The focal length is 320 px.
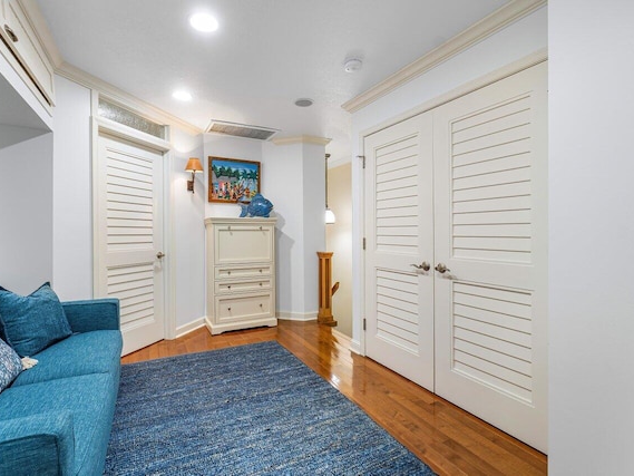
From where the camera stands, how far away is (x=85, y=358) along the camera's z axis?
1.65 meters

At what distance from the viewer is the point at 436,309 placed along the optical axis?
2.23m

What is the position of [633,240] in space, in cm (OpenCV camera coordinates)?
(92, 1, 97)

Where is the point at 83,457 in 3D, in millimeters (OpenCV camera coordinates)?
(-733, 687, 979)

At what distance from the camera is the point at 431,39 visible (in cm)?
205

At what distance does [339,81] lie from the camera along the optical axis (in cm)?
260

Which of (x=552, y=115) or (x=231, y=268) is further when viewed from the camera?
(x=231, y=268)

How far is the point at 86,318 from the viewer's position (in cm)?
211

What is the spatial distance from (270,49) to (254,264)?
2304 mm

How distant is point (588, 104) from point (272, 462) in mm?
1913

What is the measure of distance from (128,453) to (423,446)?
4.91 feet

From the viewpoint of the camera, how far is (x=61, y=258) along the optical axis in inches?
90.9

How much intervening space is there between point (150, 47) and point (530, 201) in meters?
2.48

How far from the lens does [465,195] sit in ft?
6.73

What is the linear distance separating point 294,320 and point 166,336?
4.98ft

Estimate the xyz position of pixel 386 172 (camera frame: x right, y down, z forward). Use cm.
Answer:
(56, -53, 264)

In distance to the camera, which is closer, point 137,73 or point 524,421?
point 524,421

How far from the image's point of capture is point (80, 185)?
245cm

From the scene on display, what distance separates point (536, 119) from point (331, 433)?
1973 millimetres

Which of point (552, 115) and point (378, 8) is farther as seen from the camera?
point (378, 8)

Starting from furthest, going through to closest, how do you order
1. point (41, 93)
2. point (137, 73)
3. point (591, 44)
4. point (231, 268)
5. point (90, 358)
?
point (231, 268) > point (137, 73) > point (41, 93) > point (90, 358) > point (591, 44)

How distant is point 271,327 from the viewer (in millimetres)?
3824

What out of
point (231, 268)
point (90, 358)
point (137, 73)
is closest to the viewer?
point (90, 358)
